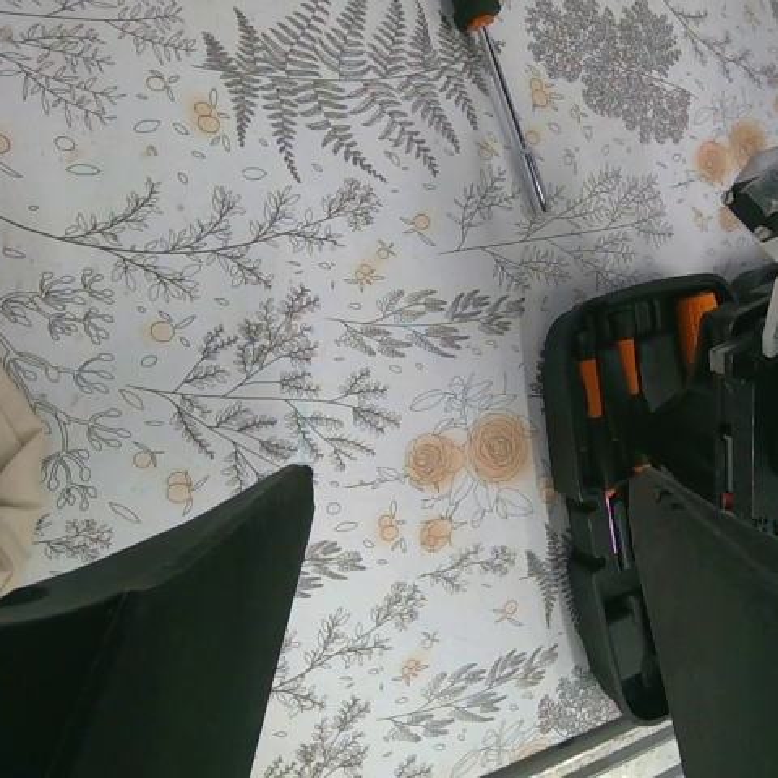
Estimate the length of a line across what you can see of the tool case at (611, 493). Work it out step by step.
Actual size ≈ 21.4 cm
Endpoints: (586, 651), (645, 284)
Size in pixels = √((645 - 586)² + (651 - 284)²) = 372 px
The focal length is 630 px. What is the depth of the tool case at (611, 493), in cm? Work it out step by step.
Depth = focal length × actual size / size in pixels = 630 × 21.4 / 372 = 36.2 cm
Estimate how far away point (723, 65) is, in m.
0.431
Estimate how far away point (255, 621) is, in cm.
11.1
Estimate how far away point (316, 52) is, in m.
0.296
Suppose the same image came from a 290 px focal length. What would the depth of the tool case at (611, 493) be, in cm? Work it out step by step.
Depth = focal length × actual size / size in pixels = 290 × 21.4 / 372 = 16.7 cm
